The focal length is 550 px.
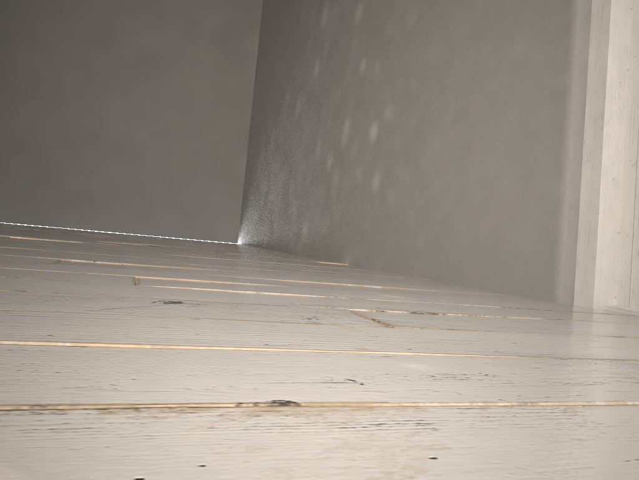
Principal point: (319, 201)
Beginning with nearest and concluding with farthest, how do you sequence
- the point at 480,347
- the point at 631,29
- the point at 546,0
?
the point at 480,347, the point at 631,29, the point at 546,0

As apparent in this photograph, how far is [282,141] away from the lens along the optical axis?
424 centimetres

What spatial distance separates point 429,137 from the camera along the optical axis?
2.10 m

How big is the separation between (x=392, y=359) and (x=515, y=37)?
1.43 metres

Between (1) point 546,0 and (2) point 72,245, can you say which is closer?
(1) point 546,0

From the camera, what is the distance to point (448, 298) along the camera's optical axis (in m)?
1.22

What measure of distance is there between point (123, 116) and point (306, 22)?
224cm

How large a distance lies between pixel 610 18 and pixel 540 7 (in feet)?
0.77

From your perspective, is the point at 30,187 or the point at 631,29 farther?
the point at 30,187

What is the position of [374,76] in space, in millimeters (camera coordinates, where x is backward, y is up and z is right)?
(-2667, 606, 267)

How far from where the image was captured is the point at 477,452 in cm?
28

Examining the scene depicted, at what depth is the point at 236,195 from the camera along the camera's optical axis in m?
5.58

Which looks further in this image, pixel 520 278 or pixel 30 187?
pixel 30 187

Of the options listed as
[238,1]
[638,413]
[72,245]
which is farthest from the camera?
[238,1]

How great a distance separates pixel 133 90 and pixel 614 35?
471 centimetres

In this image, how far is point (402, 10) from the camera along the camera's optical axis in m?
2.45

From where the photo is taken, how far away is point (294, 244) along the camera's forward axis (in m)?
3.63

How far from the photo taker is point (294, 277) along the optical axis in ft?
4.62

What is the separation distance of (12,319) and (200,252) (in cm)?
204

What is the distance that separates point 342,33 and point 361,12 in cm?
27

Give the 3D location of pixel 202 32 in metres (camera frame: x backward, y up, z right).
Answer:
(-5.53, 1.70, -1.17)

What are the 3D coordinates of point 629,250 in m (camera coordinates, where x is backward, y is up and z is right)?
(-1.33, -0.12, 0.75)

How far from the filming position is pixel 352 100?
9.58 feet
